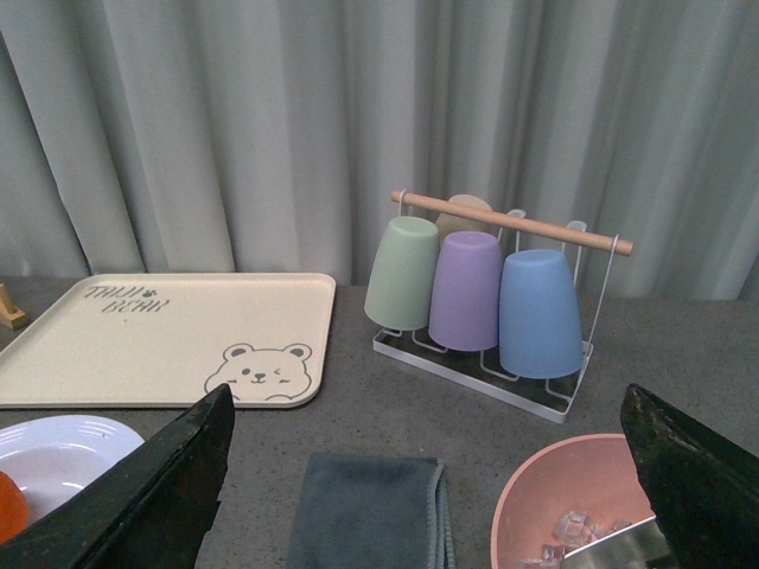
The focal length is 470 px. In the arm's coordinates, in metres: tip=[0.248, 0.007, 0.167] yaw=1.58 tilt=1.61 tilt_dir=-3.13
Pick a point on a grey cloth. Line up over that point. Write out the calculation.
Grey cloth: pixel (372, 512)
Spot straight below the gripper: below the image
Error right in the image ≈ -0.020 m
Error up in the image ≈ 0.171 m
Image right, in the arm's axes = (cos(yaw), sin(yaw)) = (cos(1.58), sin(1.58)) = (-0.009, 1.000)
Image up, in the arm's axes = (-sin(yaw), cos(yaw)) = (-1.000, -0.009)
Move = error right * image right + error up * image up = -0.020 * (-0.009, 1.000) + 0.171 * (-1.000, -0.009) = (-0.171, -0.022) m
Target = tip + move = (0.248, 0.007) + (-0.171, -0.022) = (0.077, -0.015) m
Length of the move = sqrt((-0.171)^2 + (-0.022)^2) = 0.172 m
Already lined up (within 0.02 m)? 0.172 >= 0.02, so no
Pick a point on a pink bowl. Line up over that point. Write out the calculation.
Pink bowl: pixel (584, 473)
Spot straight below the gripper: below the image
Error right in the image ≈ 0.131 m
Error up in the image ≈ 0.156 m
Image right, in the arm's axes = (cos(yaw), sin(yaw)) = (cos(1.58), sin(1.58)) = (-0.009, 1.000)
Image up, in the arm's axes = (-sin(yaw), cos(yaw)) = (-1.000, -0.009)
Move = error right * image right + error up * image up = 0.131 * (-0.009, 1.000) + 0.156 * (-1.000, -0.009) = (-0.157, 0.130) m
Target = tip + move = (0.248, 0.007) + (-0.157, 0.130) = (0.091, 0.137) m
Length of the move = sqrt((-0.157)^2 + 0.130^2) = 0.204 m
Already lined up (within 0.02 m)? 0.204 >= 0.02, so no
